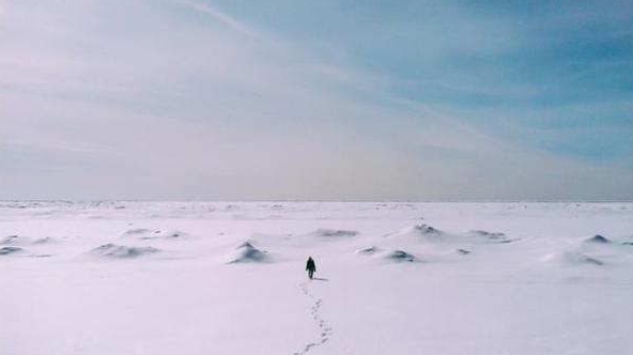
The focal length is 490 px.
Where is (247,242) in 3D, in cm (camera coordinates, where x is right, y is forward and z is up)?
(-491, 3467, -460)

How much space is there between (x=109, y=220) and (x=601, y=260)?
216 ft

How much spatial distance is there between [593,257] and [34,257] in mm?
37733

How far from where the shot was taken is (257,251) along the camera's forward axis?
32.6 m

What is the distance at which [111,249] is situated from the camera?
33537 mm

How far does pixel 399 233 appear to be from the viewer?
136ft

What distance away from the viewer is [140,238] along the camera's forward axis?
4476 centimetres

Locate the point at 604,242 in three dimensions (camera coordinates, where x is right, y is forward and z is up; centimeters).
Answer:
(2179, 3680, -489)

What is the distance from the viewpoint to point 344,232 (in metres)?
45.4

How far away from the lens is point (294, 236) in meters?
43.5

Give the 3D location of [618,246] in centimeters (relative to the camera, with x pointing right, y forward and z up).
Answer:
(2249, 3624, -513)

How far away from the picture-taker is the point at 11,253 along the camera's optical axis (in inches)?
1364

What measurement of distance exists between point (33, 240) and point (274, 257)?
21.9 meters

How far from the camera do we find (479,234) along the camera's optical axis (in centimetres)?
4326

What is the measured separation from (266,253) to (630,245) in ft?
91.7

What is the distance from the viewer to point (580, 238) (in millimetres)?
37805

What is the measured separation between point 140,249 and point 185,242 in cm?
773

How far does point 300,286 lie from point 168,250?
17.6 meters
